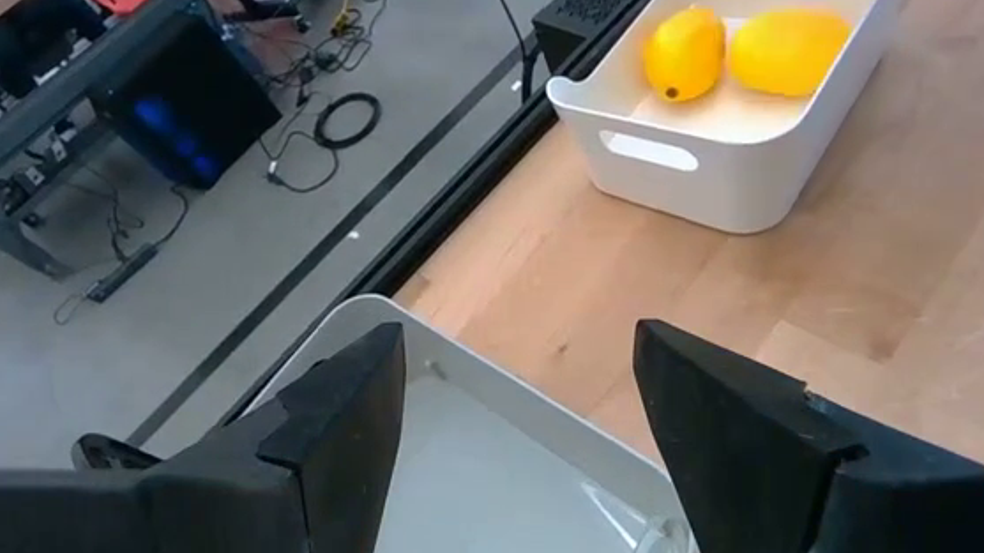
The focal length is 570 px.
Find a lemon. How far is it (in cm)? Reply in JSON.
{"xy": [684, 46], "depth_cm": 36.1}
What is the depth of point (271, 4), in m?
2.67
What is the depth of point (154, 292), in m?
1.98
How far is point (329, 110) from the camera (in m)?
2.23
